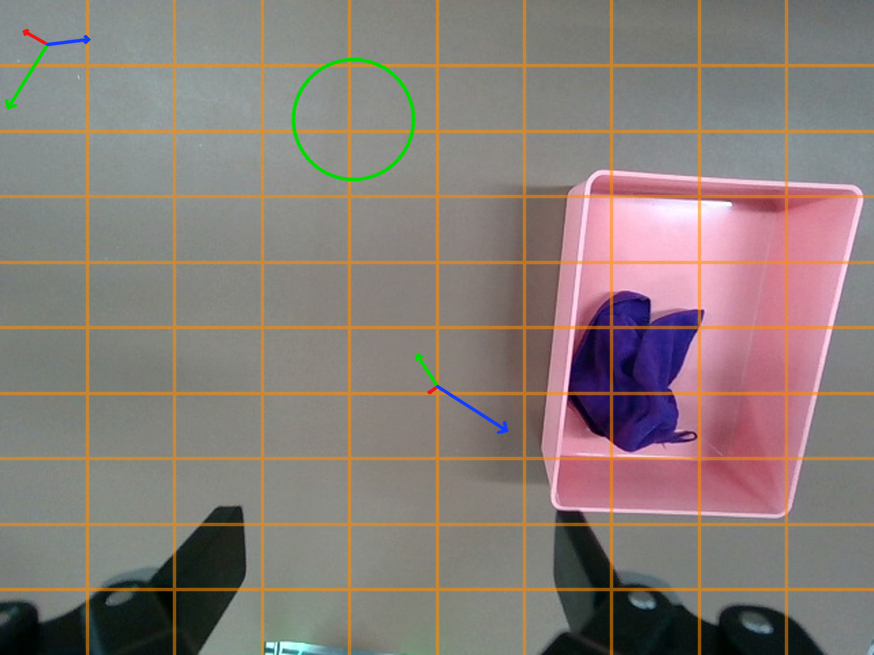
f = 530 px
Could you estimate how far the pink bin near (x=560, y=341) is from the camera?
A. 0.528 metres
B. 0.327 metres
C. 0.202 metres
A. 0.528 metres
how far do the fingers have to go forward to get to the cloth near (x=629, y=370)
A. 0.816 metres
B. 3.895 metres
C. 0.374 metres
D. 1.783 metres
C. 0.374 metres
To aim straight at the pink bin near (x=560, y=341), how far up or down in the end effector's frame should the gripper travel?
0.005 metres up
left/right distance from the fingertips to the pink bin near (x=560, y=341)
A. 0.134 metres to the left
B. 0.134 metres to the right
B. 0.134 metres to the right
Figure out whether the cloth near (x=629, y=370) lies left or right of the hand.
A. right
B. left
A. right
